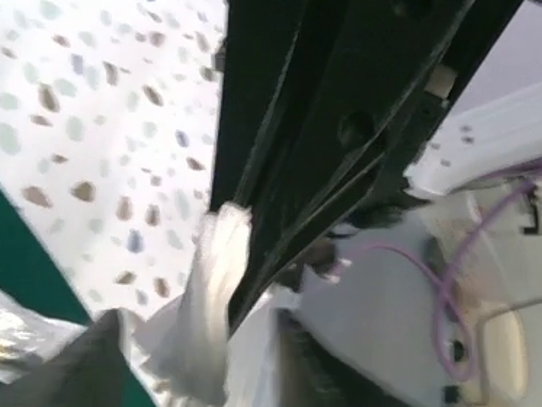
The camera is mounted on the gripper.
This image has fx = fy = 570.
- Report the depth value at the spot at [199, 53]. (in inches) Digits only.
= 22.4
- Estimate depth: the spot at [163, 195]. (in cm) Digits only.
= 46.8
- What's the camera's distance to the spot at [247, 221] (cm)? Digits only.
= 15.4
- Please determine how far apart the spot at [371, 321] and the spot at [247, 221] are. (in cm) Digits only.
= 63.3
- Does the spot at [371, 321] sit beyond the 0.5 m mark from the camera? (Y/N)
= Y
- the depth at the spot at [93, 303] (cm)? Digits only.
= 37.8
